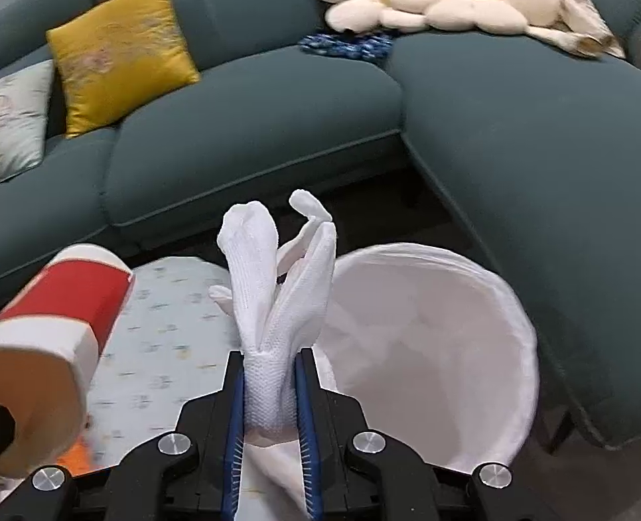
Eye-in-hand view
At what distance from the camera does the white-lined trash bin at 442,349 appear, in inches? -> About 18.1 in.
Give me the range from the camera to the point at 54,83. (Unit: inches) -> That's 40.3 in.
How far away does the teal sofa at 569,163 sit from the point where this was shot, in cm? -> 54.9 cm or so.
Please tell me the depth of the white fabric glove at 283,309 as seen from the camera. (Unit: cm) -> About 12.1 cm.
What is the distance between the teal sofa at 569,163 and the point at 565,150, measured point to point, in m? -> Around 0.034 m.
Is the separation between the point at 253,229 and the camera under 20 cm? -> Yep
